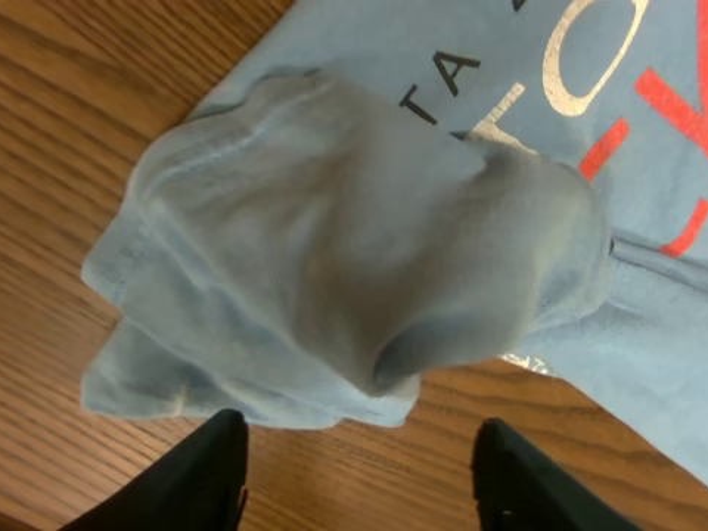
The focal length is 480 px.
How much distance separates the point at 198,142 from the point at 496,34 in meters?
0.100

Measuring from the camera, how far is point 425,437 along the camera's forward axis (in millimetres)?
203

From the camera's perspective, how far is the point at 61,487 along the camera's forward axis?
0.679ft

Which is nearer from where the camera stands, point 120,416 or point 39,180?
point 39,180

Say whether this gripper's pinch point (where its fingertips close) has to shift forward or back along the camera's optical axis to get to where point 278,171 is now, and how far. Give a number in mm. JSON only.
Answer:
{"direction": "forward", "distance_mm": 48}

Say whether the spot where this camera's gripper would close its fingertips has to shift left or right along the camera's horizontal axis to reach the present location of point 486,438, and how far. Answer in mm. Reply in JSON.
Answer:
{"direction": "right", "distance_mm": 23}

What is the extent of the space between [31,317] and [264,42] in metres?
0.132

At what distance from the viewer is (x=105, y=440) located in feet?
0.654

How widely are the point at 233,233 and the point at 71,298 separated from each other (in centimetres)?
8.1

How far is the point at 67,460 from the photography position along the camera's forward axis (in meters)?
0.202

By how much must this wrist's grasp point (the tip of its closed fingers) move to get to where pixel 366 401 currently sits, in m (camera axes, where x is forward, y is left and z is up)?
(0.084, -0.004, -0.017)

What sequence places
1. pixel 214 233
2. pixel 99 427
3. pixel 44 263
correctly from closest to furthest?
pixel 214 233 < pixel 44 263 < pixel 99 427

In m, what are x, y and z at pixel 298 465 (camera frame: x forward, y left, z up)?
(0.206, 0.024, -0.086)

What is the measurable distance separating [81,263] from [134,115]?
0.187 feet

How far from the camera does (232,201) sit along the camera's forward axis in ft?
0.474

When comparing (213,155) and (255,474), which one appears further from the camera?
(255,474)

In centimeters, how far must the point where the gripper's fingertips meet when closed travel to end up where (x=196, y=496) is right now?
3.5

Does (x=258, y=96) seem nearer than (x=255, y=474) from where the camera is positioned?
Yes

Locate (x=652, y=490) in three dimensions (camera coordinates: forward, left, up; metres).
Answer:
(0.216, -0.138, -0.104)

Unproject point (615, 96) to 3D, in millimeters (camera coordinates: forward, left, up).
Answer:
(157, -87, 56)

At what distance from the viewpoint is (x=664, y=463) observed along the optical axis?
0.211 meters

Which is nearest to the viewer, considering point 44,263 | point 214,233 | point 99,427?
point 214,233

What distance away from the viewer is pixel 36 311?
7.05 inches

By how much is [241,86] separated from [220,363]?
0.097 metres

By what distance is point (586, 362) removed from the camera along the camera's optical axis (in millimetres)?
192

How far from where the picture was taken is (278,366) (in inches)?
6.86

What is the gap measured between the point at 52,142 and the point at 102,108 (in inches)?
0.83
